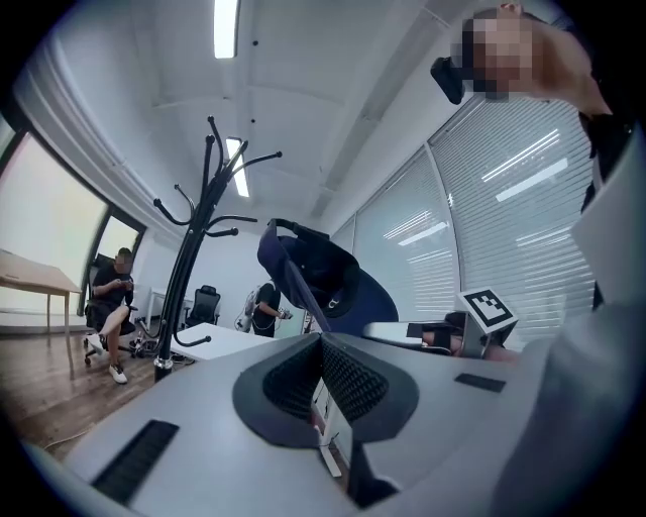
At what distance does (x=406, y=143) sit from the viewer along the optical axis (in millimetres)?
1125

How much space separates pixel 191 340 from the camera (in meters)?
0.714

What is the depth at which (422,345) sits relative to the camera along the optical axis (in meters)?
0.135

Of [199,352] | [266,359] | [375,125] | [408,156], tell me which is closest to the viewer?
[266,359]

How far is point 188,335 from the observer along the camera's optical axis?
750mm

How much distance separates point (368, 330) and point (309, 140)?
105.46 inches

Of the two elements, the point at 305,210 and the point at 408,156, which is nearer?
the point at 408,156

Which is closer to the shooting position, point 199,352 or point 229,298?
point 199,352

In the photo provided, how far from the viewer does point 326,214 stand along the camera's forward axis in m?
3.389

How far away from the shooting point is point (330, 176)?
2.679 meters

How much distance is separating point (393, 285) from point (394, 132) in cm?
163.7

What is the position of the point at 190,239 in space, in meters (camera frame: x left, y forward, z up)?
(0.343, 0.328, 0.047)

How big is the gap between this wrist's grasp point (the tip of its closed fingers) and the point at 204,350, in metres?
1.024

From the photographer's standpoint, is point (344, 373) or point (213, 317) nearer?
point (344, 373)

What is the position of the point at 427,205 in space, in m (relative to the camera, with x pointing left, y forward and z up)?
(-0.742, 0.906, 0.364)

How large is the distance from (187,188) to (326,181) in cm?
283.6

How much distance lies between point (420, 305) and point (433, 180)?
2.812 ft

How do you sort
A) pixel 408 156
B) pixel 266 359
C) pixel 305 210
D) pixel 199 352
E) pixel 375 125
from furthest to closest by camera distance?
pixel 305 210, pixel 375 125, pixel 408 156, pixel 199 352, pixel 266 359

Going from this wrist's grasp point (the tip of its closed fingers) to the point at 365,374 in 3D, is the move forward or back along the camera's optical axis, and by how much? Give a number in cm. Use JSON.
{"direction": "back", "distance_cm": 4.8}

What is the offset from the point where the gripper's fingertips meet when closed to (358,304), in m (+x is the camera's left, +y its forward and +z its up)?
(-0.048, 0.105, -0.016)

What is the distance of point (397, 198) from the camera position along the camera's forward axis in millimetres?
1223

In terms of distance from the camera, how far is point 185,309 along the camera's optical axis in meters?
2.355

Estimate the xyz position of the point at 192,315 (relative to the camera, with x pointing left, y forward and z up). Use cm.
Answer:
(263.0, 246.1, -119.0)

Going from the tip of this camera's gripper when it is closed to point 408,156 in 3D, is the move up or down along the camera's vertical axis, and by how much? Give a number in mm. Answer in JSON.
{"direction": "up", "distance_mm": 911}

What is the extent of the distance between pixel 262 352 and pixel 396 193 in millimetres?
1510

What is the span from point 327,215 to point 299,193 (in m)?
0.796

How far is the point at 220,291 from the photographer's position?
118.76 inches
